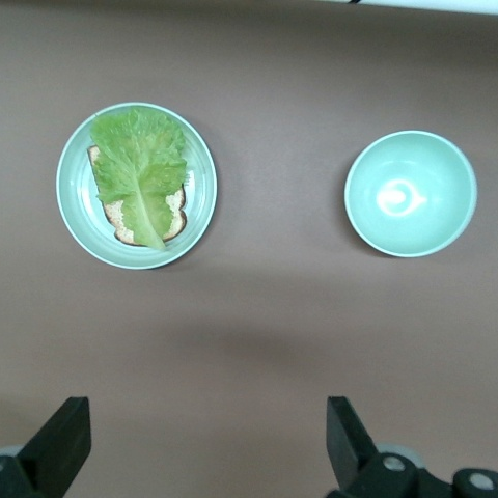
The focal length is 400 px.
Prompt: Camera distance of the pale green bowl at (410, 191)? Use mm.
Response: 466mm.

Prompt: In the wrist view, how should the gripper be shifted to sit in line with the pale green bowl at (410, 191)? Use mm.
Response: Right 214mm / up 108mm.

